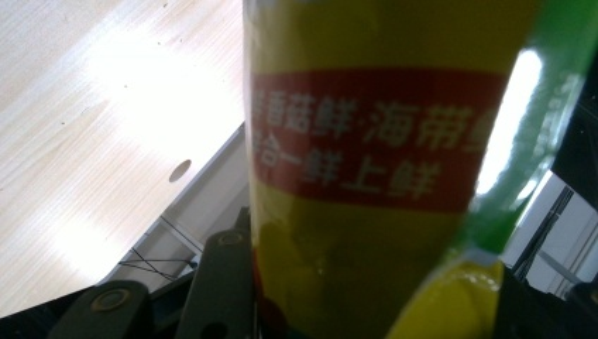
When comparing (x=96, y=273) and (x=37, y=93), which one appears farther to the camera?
(x=96, y=273)

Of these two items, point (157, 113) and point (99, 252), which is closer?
point (157, 113)

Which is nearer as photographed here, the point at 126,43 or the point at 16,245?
the point at 126,43

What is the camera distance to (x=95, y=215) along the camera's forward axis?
39.1cm

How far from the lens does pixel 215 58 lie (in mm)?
371

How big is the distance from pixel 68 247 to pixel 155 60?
0.279 m

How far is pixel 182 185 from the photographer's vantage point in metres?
0.606

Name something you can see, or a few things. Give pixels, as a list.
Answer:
- pouch [374,175]

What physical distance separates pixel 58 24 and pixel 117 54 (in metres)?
0.055

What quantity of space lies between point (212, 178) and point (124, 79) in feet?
6.248

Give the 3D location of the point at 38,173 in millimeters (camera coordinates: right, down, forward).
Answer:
(-220, 3, 258)

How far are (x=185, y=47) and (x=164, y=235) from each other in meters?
1.908

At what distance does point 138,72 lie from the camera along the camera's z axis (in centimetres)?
27.5

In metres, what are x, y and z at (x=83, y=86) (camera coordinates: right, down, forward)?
(-0.165, -0.064, 0.235)

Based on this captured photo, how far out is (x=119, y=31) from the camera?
22.6cm

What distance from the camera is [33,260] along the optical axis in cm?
34.2

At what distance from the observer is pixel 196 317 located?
59mm

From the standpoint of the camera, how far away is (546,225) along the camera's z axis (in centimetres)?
239.4
